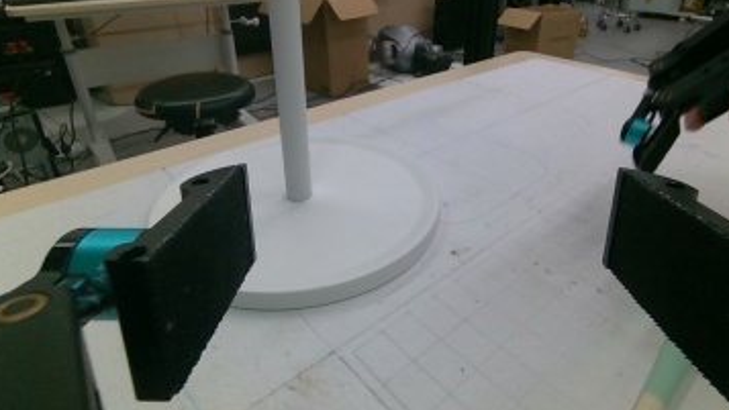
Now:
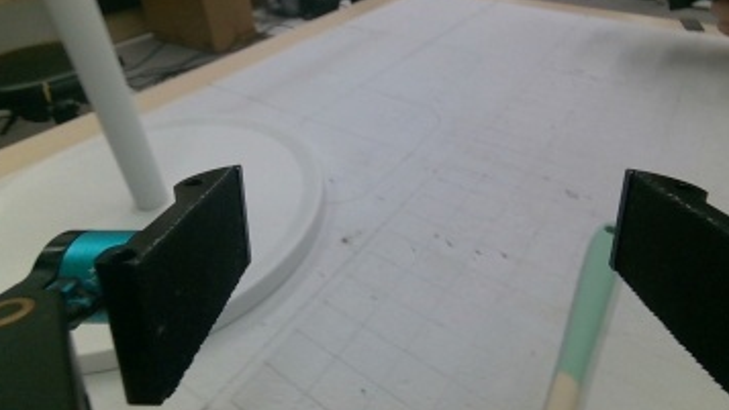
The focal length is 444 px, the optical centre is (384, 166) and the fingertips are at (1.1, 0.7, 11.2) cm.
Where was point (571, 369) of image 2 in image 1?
[658, 393]
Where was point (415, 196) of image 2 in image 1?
[519, 229]
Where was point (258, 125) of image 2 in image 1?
[384, 151]
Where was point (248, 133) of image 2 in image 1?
[377, 156]
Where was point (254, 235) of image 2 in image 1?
[377, 234]
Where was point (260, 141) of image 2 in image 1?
[386, 163]
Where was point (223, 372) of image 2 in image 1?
[348, 330]
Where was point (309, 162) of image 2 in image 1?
[428, 186]
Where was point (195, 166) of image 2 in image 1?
[332, 174]
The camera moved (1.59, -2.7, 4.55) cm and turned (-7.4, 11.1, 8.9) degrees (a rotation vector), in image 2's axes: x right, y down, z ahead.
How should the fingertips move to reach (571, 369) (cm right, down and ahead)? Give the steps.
Match in image 1: (658, 393)
Lens distortion: small
Without the rotation = (658, 393) rotated by (7.4, -11.1, -8.9) degrees = (564, 276)
Shift in y = 276 - 369 = -93 px
Pixels from centre = 276 - 166 = 110 px
Depth = (focal length × move down - pixels from centre × move ahead) / shift = (444 × (-2.7) - 110 × 4.55) / (-93) = (-1198.8 - 500.5) / (-93) = -1699.3 / (-93) = 18.3 cm
Right of the camera ≈ 7.8 cm
Down from the camera ≈ 8.5 cm
Offset = (right, down, depth) - fingertips = (7.8, 8.5, 18.3) - (1.1, 0.7, 11.2) = (6.7, 7.8, 7.1) cm
Between the fingers? no
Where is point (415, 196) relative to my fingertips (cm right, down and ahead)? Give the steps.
Match in image 1: (519, 229)
Lens distortion: small
Without the rotation = (519, 229) rotated by (7.4, -11.1, -8.9) degrees = (432, 156)
Shift in y = 156 - 196 = -40 px
Pixels from centre = 156 - 166 = -10 px
Depth = (focal length × move down - pixels from centre × move ahead) / shift = (444 × (-2.7) - (-10) × 4.55) / (-40) = (-1198.8 - (-45.5)) / (-40) = -1153.3 / (-40) = 28.8 cm
Right of the camera = (x - centre x) × depth / focal length = (415 - 384) × 28.8 / 444 = 2.0 cm
Down from the camera = (y - centre y) × depth / focal length = (196 - 166) × 28.8 / 444 = 1.9 cm
Offset = (right, down, depth) - fingertips = (2.0, 1.9, 28.8) - (1.1, 0.7, 11.2) = (0.9, 1.2, 17.6) cm
Between the fingers? no
